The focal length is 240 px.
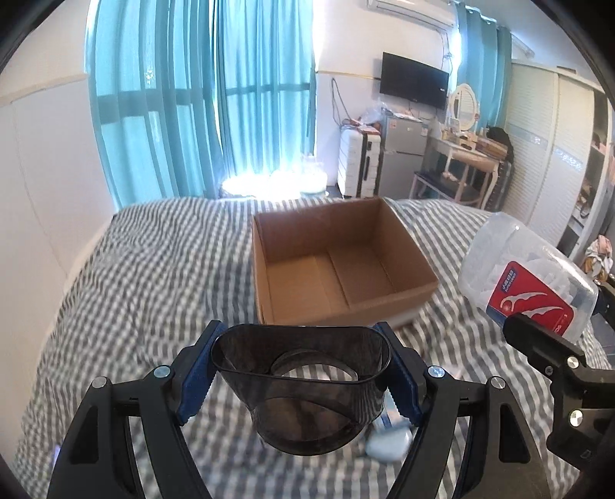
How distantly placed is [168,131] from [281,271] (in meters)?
1.247

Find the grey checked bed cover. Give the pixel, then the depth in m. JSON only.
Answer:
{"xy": [154, 276], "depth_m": 0.390}

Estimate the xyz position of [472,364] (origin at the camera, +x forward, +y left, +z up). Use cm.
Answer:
(24.1, -24.4, -14.1)

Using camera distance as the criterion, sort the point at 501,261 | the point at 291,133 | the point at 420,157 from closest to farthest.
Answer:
1. the point at 501,261
2. the point at 420,157
3. the point at 291,133

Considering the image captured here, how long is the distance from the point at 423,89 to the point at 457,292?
7.533 feet

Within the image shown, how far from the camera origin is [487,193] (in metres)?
1.872

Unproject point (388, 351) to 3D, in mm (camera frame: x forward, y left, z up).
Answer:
(88, -37, -37)

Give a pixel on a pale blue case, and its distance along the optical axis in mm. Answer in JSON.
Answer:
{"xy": [388, 445], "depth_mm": 192}

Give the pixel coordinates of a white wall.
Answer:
(35, 173)

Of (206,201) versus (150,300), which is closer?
(150,300)

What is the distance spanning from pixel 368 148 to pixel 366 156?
0.072 meters

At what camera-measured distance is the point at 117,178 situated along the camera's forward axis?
73.9cm

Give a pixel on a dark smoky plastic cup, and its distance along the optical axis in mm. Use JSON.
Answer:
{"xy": [304, 388], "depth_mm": 76}

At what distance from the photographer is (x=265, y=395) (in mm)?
84

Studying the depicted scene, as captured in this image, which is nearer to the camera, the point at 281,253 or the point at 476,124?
the point at 281,253

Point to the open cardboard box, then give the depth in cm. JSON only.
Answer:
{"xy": [338, 265], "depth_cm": 41.5}

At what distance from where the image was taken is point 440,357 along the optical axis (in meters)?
0.267

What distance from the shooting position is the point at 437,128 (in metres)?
1.726

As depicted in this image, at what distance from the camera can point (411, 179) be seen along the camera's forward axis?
1.884 meters

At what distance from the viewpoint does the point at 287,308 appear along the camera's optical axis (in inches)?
14.07

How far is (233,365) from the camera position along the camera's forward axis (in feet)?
0.344

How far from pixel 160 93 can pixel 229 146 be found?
1.229 meters
